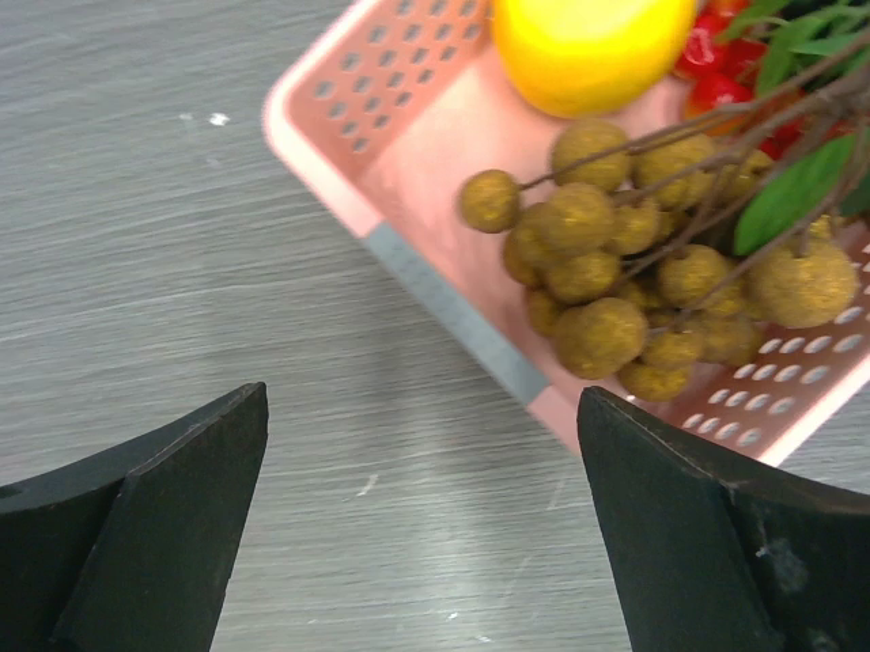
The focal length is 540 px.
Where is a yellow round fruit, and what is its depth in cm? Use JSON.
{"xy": [592, 41], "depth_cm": 19.2}
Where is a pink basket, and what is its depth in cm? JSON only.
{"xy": [409, 279], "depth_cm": 18.1}
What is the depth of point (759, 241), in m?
0.16
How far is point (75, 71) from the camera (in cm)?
30.2
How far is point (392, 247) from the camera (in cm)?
18.2
